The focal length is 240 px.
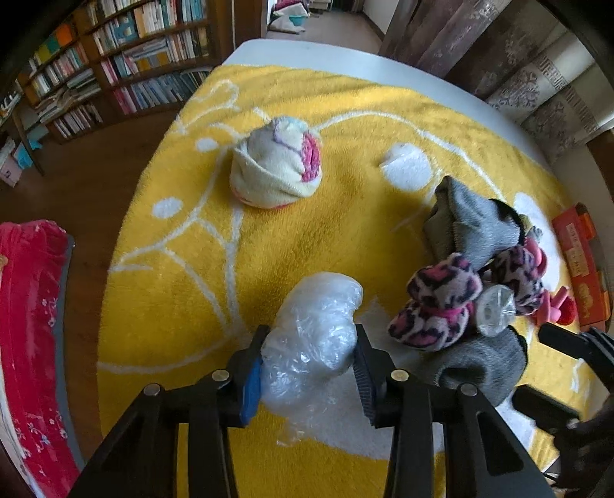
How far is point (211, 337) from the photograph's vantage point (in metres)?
0.14

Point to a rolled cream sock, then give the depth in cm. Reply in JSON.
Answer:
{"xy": [276, 172], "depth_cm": 13.5}

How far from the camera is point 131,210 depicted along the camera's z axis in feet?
0.49

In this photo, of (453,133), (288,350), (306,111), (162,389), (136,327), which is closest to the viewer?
(162,389)

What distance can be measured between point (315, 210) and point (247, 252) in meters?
0.06

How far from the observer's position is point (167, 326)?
133mm

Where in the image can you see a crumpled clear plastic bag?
(318,321)

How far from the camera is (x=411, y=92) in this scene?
0.26 metres

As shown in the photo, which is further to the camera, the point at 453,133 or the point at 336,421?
the point at 453,133

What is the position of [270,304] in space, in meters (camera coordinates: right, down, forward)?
(-0.026, 0.022, 0.147)

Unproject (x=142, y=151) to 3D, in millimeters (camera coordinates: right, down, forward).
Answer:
(-896, -633, 906)

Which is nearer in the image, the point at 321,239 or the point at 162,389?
the point at 162,389

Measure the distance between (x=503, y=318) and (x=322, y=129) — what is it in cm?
22.5

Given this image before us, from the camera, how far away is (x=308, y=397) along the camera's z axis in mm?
95

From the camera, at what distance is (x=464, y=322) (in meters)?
0.12

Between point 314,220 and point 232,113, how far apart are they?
0.492ft

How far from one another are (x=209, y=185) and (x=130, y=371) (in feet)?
0.50

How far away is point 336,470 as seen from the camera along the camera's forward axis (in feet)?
0.39

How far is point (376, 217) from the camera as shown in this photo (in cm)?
17.8
